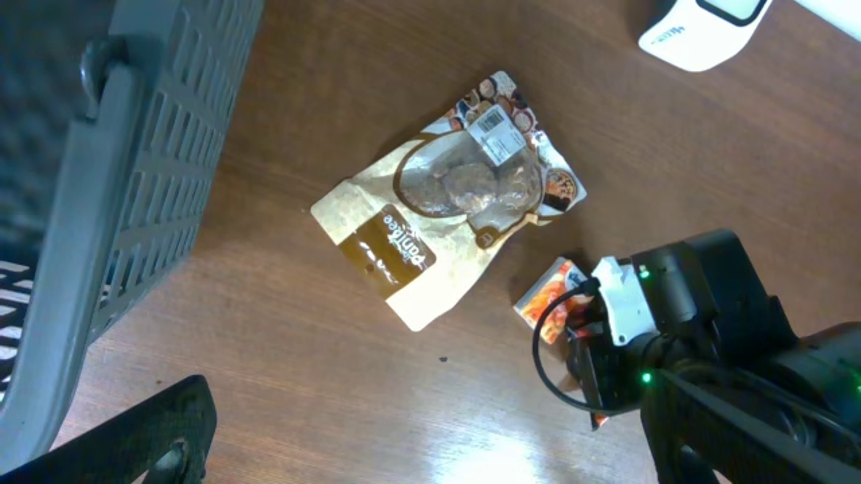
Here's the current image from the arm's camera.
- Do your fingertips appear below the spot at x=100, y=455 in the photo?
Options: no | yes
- no
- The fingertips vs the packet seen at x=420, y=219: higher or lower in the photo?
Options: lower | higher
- lower
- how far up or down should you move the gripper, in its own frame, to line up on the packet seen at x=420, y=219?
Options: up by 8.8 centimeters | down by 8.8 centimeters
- down by 8.8 centimeters
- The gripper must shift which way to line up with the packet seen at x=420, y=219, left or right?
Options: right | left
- left
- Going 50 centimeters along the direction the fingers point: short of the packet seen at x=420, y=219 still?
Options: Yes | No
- No
